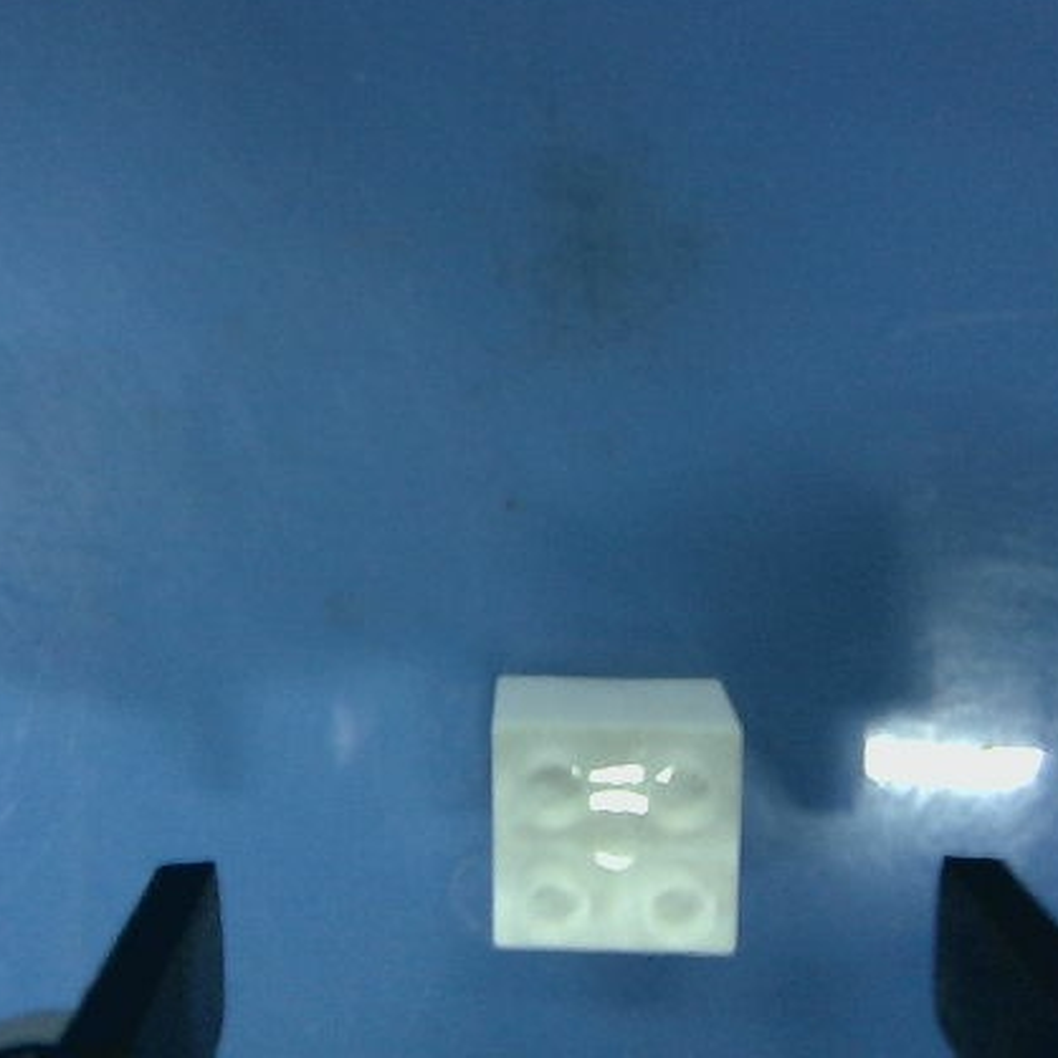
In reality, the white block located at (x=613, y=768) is 3.2 centimeters wide.
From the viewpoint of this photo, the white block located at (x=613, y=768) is 15.3 centimeters away.
